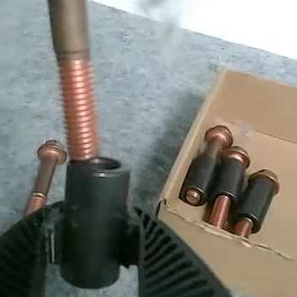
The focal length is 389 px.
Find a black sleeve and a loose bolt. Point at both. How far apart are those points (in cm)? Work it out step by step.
Black sleeve: pixel (95, 190), depth ~ 10.8 cm
Loose bolt: pixel (42, 177), depth ~ 25.1 cm
Offset in the image plane ~ 4.2 cm
Depth offset = 25.1 - 10.8 = 14.3 cm
Straight-line distance = sqrt(offset in the image plane**2 + depth offset**2) = sqrt(4.2**2 + 14.3**2) = 14.9 cm
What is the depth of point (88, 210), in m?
0.11
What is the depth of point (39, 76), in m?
0.35
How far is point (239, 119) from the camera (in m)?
0.32
